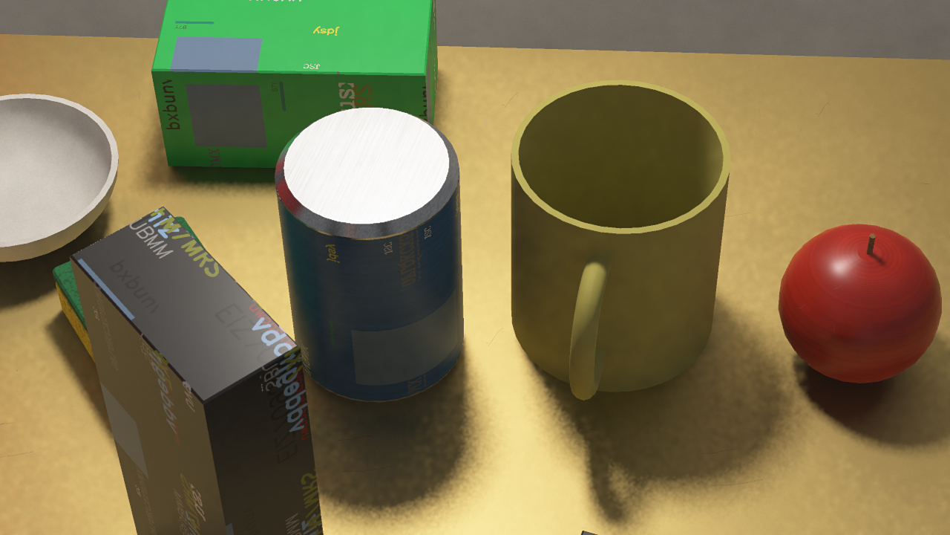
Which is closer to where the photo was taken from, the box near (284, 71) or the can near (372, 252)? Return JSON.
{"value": "can"}
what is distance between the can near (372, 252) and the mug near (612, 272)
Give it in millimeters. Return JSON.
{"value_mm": 98}
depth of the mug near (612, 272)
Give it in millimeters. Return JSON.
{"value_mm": 794}
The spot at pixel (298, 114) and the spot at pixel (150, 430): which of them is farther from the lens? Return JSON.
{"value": "spot at pixel (298, 114)"}
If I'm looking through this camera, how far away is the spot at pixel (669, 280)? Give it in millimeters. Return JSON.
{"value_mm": 803}
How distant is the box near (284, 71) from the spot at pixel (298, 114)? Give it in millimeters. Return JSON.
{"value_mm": 26}
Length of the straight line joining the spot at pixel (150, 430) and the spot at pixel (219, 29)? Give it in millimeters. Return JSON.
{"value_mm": 274}
